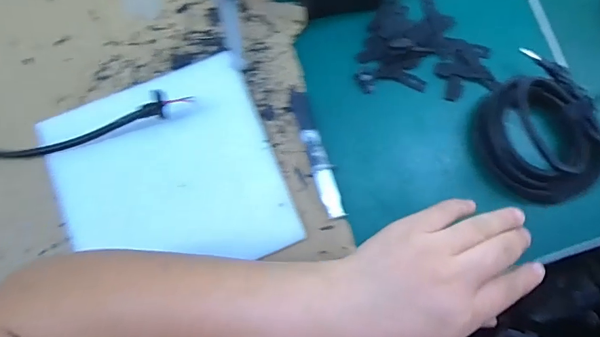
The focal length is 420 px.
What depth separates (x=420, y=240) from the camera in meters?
0.259

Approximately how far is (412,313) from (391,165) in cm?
20.1

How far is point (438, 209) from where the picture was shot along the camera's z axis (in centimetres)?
27.7

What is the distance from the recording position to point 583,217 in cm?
41.5

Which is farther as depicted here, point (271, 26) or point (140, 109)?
point (271, 26)

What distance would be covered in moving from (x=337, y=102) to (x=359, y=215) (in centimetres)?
11.5

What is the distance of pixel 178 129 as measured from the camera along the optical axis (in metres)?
0.400

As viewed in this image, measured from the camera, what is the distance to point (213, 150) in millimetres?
412

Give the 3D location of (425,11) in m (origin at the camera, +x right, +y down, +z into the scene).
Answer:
(0.133, -0.167, 0.440)

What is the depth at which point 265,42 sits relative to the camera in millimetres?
435

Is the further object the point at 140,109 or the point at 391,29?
the point at 391,29

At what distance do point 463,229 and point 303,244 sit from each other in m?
0.170

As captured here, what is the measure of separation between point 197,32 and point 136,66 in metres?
0.071

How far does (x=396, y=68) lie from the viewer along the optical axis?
16.82 inches

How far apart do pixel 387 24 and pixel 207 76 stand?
0.193 m

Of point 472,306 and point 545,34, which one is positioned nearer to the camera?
point 472,306

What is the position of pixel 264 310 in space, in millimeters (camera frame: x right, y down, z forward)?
(-22, 89, 271)

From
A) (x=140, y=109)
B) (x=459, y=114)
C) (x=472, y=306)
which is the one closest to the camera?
(x=472, y=306)

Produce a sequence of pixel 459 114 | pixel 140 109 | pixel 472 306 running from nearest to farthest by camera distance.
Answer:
pixel 472 306
pixel 140 109
pixel 459 114

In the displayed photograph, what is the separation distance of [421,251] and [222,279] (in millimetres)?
128

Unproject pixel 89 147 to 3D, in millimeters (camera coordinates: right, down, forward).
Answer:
(-196, -20, 406)

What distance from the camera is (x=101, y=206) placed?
413mm

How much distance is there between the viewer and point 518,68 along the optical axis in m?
0.426
